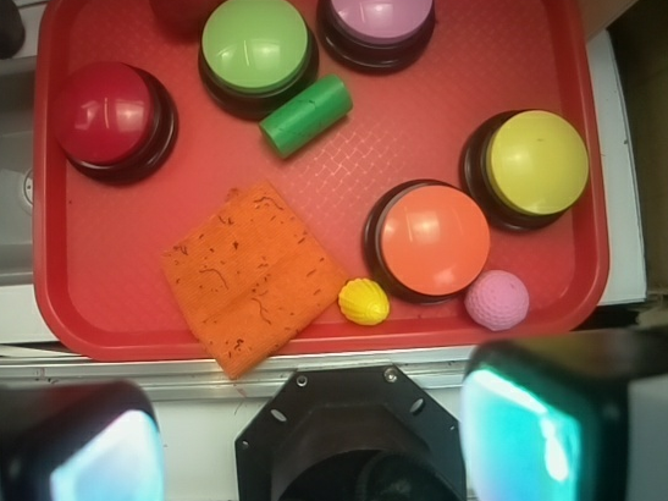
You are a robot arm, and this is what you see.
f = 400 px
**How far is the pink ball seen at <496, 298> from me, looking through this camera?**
25.1 centimeters.

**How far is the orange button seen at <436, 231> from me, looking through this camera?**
25.3 centimeters.

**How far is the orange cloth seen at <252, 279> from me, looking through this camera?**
26.7 centimeters.

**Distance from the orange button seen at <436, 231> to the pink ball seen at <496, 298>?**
5.7 centimeters.

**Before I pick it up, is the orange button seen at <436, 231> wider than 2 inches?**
Yes.

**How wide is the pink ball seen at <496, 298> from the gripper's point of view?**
3.8 centimeters.

